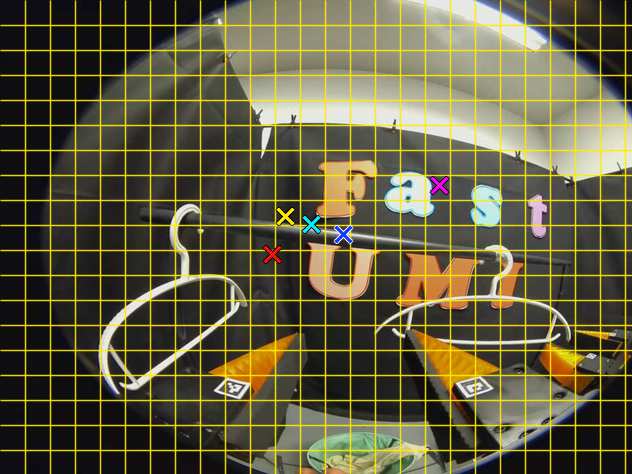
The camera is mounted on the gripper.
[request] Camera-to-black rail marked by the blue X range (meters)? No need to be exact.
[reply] 0.23 m.
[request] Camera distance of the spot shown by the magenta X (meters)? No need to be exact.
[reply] 0.87 m.
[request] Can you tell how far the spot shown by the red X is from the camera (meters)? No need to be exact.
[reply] 1.03 m.
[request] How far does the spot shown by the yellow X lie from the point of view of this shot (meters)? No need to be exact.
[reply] 1.08 m.
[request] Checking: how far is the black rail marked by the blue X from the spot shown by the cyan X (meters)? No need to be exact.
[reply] 0.79 m.
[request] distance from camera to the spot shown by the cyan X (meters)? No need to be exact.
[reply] 1.01 m.
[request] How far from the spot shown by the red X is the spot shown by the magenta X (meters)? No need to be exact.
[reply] 0.91 m.
